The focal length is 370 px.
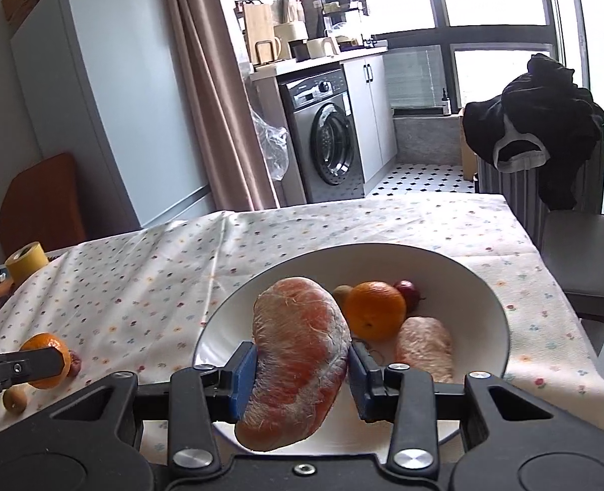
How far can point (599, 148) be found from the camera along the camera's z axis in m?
0.80

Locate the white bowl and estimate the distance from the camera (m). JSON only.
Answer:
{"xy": [465, 275], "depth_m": 0.251}

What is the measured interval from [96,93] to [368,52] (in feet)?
5.88

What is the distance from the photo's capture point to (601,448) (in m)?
0.04

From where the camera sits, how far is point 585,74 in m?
1.21

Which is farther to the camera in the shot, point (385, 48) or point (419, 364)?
point (385, 48)

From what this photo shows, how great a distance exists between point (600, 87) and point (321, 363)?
5.664ft

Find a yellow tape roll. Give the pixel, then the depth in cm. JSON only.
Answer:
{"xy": [26, 261], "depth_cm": 51.1}

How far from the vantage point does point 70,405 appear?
0.07m

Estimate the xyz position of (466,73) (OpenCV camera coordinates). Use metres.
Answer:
(1.147, -1.217, 2.264)

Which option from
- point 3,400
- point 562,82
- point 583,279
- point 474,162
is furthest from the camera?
point 474,162

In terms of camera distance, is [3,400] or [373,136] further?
[373,136]

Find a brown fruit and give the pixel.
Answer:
(342, 293)

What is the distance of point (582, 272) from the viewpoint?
2.220 ft

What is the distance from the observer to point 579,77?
132.4cm

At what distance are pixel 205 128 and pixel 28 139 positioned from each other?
726mm

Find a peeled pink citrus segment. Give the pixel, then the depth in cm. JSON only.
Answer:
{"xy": [299, 356], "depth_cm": 12.6}

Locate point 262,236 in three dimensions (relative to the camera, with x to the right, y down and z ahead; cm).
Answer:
(-4.9, -1.1, 46.4)

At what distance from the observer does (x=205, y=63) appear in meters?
1.11

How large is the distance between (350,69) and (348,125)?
0.35 m

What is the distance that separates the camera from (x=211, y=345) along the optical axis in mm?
252

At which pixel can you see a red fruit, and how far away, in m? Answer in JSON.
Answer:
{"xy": [409, 292], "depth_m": 0.268}
